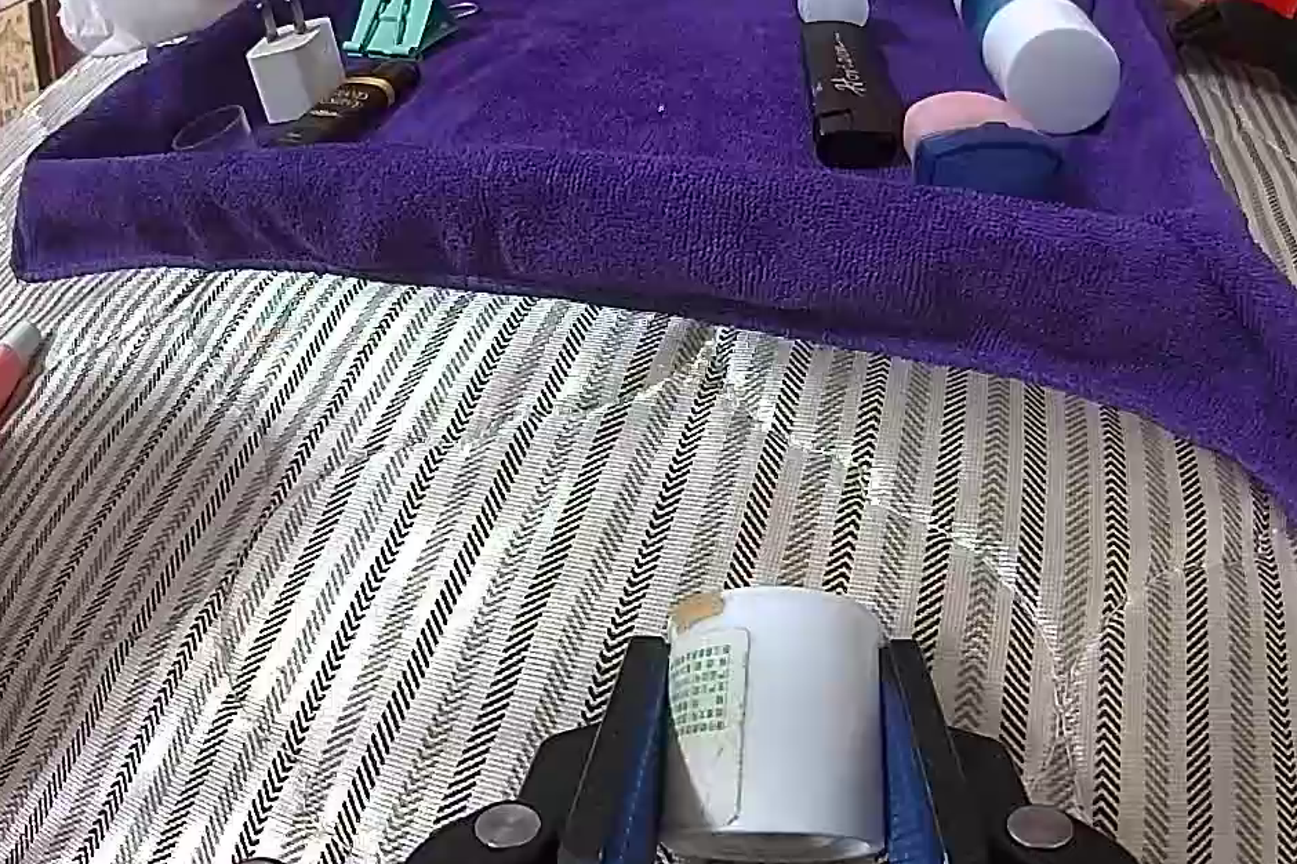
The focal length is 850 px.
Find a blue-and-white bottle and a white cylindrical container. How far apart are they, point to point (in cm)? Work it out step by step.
Blue-and-white bottle: at (1032, 28), depth ≈ 20.6 cm
White cylindrical container: at (777, 728), depth ≈ 9.6 cm
Difference across the image ≈ 16.5 cm
Depth difference = 20.6 − 9.6 = 11.0 cm
Distance = √(difference across the image² + depth difference²) = √(16.5² + 11.0²) = 19.8 cm
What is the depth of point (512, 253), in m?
0.169
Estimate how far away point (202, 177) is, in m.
0.173
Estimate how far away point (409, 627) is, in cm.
13.2
